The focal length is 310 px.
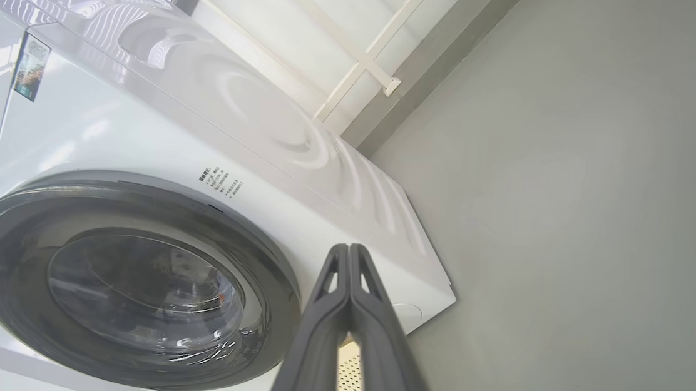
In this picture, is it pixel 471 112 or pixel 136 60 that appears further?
pixel 471 112

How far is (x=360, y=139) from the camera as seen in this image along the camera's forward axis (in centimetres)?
106.2

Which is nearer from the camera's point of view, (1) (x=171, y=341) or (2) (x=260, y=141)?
(2) (x=260, y=141)

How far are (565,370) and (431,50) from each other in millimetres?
937

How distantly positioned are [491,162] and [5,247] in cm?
79.3

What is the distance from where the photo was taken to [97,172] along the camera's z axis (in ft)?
1.07

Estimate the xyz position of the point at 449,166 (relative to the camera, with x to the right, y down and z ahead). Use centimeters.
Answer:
(24.2, -7.1, 75.1)

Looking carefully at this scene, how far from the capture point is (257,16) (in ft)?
3.04

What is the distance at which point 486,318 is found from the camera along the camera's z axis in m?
0.48

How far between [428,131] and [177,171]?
0.71 m

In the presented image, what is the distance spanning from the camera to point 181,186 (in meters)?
0.35

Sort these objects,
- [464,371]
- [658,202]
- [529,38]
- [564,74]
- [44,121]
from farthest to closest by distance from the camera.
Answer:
[529,38] → [564,74] → [464,371] → [658,202] → [44,121]

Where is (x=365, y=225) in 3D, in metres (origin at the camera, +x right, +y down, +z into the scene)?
(0.026, 0.047, 0.473)

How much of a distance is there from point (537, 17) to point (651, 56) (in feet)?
1.18

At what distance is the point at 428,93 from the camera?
39.34 inches

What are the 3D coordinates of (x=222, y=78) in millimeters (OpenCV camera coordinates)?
(-197, -183, 470)

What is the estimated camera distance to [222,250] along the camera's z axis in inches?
14.75

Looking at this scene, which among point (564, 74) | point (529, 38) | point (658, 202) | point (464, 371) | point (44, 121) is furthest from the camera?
point (529, 38)

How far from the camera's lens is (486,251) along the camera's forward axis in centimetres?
54.9

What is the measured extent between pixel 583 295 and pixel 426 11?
975 millimetres

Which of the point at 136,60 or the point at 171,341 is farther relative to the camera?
the point at 171,341

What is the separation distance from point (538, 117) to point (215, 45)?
63.1 cm

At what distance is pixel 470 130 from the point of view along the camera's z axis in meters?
0.76
